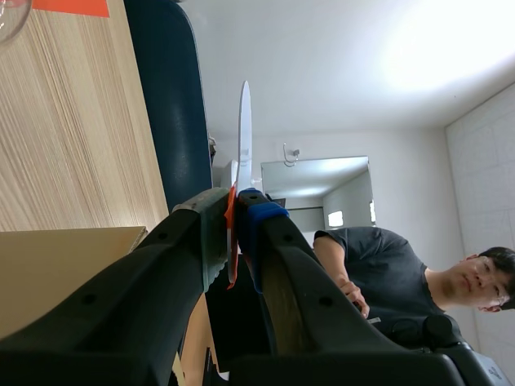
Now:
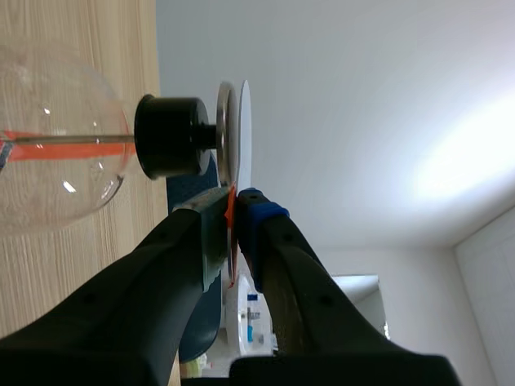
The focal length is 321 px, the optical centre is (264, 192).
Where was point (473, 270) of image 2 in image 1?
[460, 150]
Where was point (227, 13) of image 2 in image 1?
out of view
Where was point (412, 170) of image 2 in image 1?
[413, 43]
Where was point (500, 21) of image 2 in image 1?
out of view
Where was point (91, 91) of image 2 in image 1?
out of view
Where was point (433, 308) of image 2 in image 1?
[417, 187]
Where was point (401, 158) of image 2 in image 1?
[403, 28]
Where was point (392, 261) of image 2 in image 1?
[382, 143]
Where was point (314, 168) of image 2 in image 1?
[306, 42]
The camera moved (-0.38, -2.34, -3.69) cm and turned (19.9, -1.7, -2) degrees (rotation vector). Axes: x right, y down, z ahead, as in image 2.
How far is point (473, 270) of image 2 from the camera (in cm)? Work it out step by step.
Match in image 1: (460, 150)
Lens distortion: small
Corrected for the turn = (460, 150) rotated by (-19.9, 1.7, 2) degrees = (477, 271)
Parallax in x = 477 - 473 = 4 px, too small to triangulate
Depth ~ 262.6 cm
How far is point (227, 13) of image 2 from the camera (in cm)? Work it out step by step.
Match in image 1: out of view, so can't triangulate
Depth ~ 106.0 cm
